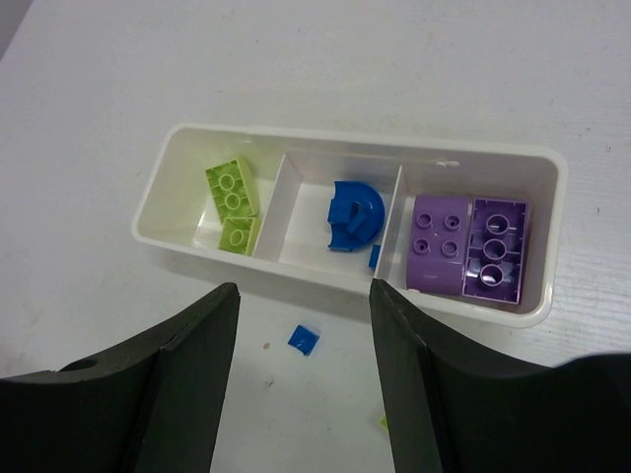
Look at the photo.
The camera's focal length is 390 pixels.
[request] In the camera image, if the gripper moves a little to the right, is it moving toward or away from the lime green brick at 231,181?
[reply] away from
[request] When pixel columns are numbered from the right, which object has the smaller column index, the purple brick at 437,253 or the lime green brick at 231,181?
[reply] the purple brick
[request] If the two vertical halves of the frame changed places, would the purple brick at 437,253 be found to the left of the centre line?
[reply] yes
